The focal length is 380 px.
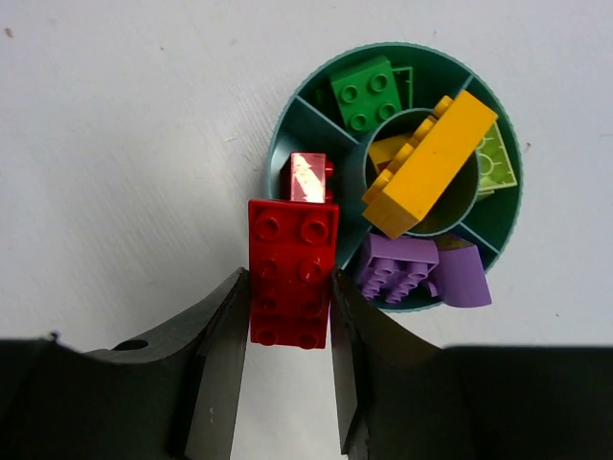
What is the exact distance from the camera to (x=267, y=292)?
0.458 feet

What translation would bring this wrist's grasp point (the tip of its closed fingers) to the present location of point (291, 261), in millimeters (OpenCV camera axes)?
(1, -7, -12)

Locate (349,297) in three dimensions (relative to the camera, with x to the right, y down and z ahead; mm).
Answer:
(12, 18, 111)

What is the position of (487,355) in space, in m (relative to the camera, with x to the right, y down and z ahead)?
(0.016, 0.011, 0.034)

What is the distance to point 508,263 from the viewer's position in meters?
0.322

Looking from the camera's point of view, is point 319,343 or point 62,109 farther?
point 62,109

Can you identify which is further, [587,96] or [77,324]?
[587,96]

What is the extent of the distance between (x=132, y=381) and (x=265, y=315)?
0.098 meters

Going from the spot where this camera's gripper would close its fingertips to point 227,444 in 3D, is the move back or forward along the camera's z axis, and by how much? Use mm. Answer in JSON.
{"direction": "back", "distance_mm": 45}

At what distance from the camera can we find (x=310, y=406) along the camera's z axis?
0.974 ft

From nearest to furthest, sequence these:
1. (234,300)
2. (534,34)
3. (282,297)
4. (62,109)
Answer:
(234,300) < (282,297) < (62,109) < (534,34)

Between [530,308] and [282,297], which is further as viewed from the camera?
[530,308]

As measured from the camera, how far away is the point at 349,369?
84 millimetres

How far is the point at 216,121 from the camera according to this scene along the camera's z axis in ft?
0.919

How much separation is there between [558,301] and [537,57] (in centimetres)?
21.5

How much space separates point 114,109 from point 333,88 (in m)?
0.168

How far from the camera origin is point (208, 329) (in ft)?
0.286

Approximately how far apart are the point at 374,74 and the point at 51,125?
0.741 feet

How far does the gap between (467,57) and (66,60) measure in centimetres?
31.0

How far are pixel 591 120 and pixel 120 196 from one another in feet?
1.318

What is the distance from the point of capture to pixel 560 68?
32.5 cm

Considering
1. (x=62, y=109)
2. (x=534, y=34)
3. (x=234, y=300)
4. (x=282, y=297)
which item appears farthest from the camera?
(x=534, y=34)

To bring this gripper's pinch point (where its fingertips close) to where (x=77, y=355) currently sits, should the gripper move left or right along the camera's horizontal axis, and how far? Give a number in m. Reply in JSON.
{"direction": "left", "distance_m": 0.019}

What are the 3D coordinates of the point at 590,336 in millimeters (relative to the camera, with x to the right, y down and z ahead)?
(258, 92, 337)

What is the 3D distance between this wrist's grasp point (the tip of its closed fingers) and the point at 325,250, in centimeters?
2.2

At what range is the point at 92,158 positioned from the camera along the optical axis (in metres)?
0.267

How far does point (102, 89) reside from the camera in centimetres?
26.7
